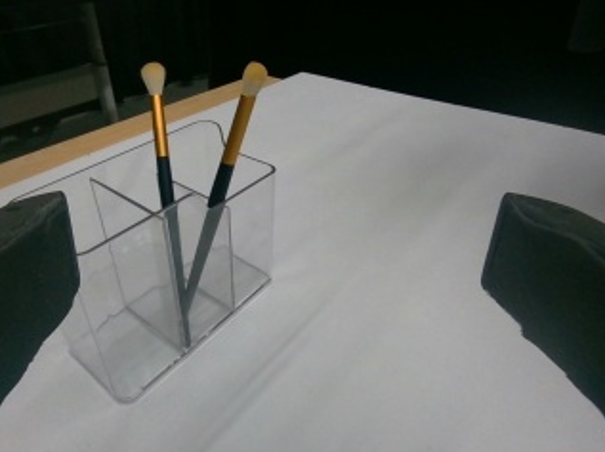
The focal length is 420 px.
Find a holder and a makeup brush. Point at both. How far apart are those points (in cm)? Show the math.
Holder: at (134, 327), depth ≈ 19.5 cm
Makeup brush: at (256, 75), depth ≈ 18.2 cm
Difference in the image plane ≈ 12.8 cm
Depth difference = 19.5 - 18.2 = 1.3 cm
Straight-line distance = sqrt(difference in the image plane^2 + depth difference^2) = sqrt(12.8^2 + 1.3^2) = 12.9 cm
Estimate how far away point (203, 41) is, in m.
2.742
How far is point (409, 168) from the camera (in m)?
0.419
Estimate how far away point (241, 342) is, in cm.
24.8
